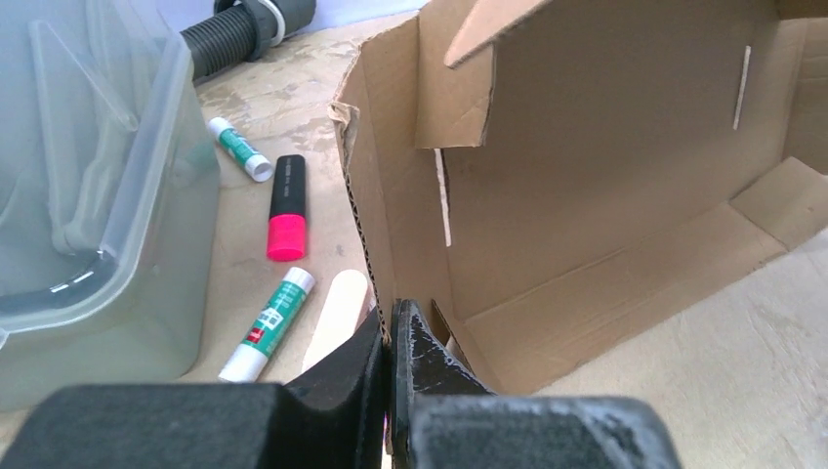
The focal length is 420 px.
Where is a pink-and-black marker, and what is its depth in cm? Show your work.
Position in the image: (285, 225)
Opposite edges: (271, 207), (305, 209)
Apparent span = √((305 - 271)² + (209 - 207)²) = 34 px
True span ≈ 2.6 cm
Distance from the camera = focal length · true span / apparent span = 420 · 2.6 / 34 = 32.1 cm
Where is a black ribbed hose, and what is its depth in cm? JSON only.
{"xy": [220, 38], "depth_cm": 43.0}
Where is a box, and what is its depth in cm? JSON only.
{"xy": [622, 119], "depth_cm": 24.4}
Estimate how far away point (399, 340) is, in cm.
10.5
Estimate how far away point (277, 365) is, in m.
0.260
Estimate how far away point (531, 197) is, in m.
0.244
